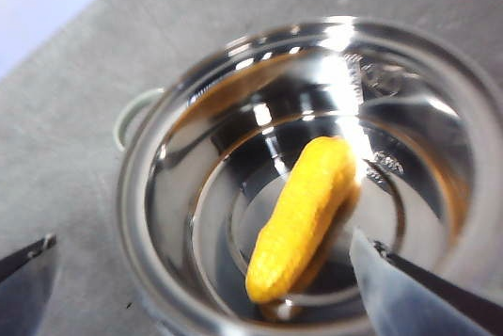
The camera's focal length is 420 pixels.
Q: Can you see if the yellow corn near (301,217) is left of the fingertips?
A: No
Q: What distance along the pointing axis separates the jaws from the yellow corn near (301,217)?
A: 0.13 meters
